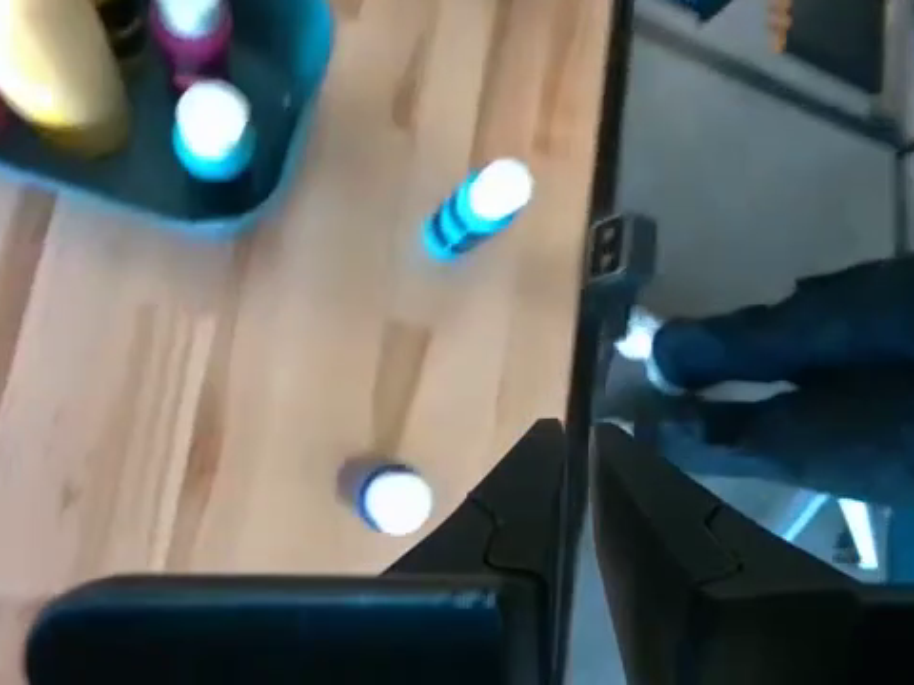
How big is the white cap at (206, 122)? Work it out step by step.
True size ≈ 3.3 cm
Endpoints: (185, 144), (239, 90)
Size in the image = √((239 - 185)² + (144 - 90)²) = 76 px
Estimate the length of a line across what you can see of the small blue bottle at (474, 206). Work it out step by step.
True size ≈ 3.3 cm
Endpoints: (457, 189), (499, 231)
Size in the image = √((499 - 457)² + (231 - 189)²) = 59 px
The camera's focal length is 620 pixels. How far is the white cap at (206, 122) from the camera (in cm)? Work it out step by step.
Distance from the camera = focal length × true size / size in the image = 620 × 3.3 / 76 = 26.9 cm
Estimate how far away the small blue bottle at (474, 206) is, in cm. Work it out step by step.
Distance from the camera = focal length × true size / size in the image = 620 × 3.3 / 59 = 34.7 cm
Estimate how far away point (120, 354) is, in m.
0.33
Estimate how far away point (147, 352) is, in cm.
33.2
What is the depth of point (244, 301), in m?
0.35
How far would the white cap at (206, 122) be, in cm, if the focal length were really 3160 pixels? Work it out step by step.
Distance from the camera = focal length × true size / size in the image = 3160 × 3.3 / 76 = 137.2 cm
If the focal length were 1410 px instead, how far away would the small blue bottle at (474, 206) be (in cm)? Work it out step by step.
Distance from the camera = focal length × true size / size in the image = 1410 × 3.3 / 59 = 78.9 cm
